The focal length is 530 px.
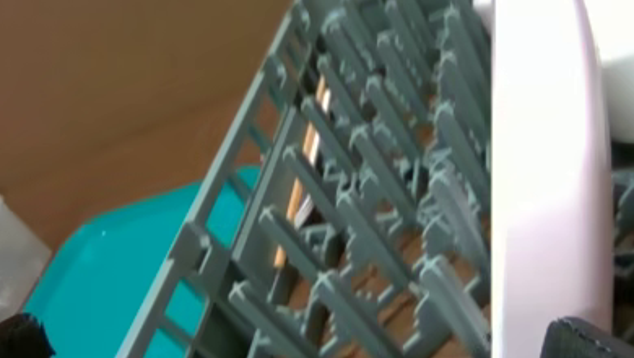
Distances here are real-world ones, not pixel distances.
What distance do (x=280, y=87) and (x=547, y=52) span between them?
1.160 ft

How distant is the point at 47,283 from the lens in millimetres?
575

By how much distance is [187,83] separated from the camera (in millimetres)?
708

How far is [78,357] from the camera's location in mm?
463

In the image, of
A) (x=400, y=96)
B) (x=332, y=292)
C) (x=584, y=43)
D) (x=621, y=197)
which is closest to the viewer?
(x=584, y=43)

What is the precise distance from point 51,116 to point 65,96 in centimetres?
5.6

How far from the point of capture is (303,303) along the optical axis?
0.375m

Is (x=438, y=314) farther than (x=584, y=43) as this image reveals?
Yes

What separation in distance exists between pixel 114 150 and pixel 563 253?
2.597ft

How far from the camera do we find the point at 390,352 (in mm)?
288

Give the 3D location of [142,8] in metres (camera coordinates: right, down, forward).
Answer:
(-0.218, -0.211, 0.637)

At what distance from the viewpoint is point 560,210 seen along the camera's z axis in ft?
0.342

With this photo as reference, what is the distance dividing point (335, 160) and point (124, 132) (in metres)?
0.491

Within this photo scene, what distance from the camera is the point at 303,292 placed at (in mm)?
383

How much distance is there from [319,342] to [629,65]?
0.231 meters

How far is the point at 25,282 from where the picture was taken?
598 millimetres

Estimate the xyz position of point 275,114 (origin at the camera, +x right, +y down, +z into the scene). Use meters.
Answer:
(-0.035, -0.054, 0.436)

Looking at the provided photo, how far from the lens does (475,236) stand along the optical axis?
0.287m

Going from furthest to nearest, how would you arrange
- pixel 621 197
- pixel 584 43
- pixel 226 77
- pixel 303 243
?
1. pixel 226 77
2. pixel 303 243
3. pixel 621 197
4. pixel 584 43

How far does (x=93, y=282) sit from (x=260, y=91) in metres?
0.284

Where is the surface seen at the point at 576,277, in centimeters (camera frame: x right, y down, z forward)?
(5.0, 1.9, 10.5)

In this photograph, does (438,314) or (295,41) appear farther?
(295,41)
